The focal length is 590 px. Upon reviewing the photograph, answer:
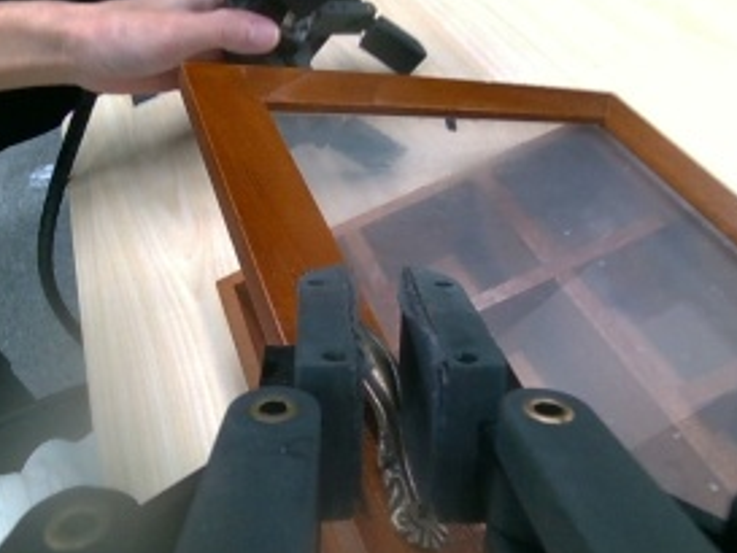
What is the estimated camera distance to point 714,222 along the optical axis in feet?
0.87

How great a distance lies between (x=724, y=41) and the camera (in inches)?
14.52

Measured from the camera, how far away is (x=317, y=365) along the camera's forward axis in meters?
0.08

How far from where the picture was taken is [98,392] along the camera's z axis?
29.9 centimetres

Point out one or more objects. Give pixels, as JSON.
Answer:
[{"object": "glass lid", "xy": [508, 200]}]

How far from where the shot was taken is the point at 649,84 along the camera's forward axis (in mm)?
359

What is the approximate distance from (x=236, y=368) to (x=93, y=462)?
0.491ft

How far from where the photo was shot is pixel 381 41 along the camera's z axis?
0.38m

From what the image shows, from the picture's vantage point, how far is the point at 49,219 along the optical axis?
413 mm

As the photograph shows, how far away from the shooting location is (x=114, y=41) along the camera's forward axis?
1.002 feet

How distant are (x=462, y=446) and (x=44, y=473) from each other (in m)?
0.37

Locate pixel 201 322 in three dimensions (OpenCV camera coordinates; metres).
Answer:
(-0.092, 0.025, 0.315)

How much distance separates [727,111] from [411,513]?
0.33 metres

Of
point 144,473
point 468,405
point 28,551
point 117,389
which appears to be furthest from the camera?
point 117,389

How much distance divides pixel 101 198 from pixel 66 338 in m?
0.97

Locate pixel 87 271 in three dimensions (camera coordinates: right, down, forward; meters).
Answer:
(-0.175, -0.003, 0.353)

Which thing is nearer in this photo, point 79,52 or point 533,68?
point 79,52

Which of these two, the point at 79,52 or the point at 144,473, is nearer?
the point at 144,473
